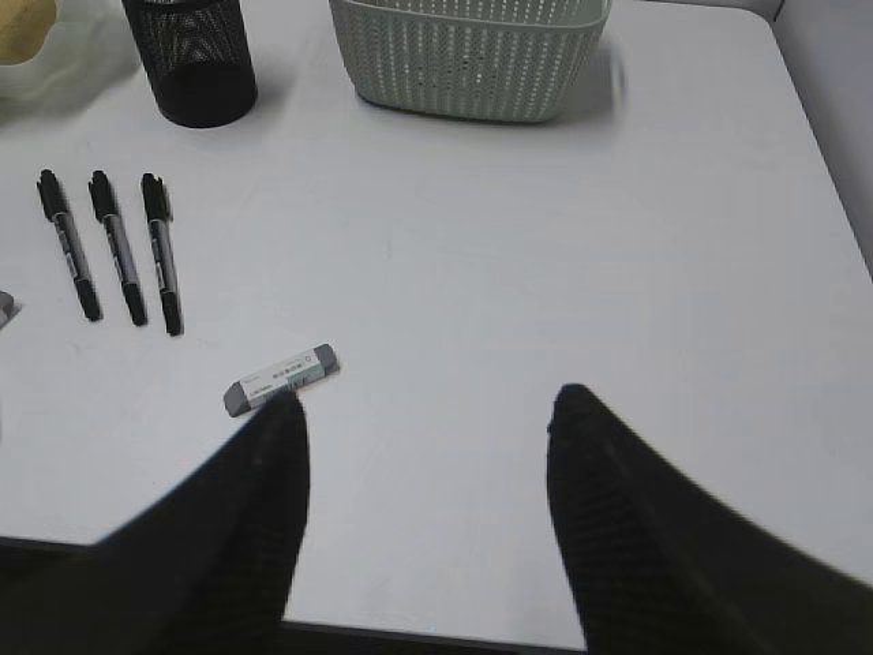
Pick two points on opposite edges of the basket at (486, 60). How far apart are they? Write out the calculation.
True span ≈ 17.5 cm
Edges: (344, 61), (585, 61)
Span in pixels = 585 - 344 = 241 px
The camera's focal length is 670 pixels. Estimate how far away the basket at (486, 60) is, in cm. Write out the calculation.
Distance from the camera = focal length * true span / span in pixels = 670 * 17.5 / 241 = 48.7 cm
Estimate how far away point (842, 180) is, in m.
0.510
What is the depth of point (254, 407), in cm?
36.3
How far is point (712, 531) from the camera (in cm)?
7.6
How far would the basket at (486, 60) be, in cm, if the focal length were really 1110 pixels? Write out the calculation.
Distance from the camera = focal length * true span / span in pixels = 1110 * 17.5 / 241 = 80.6 cm
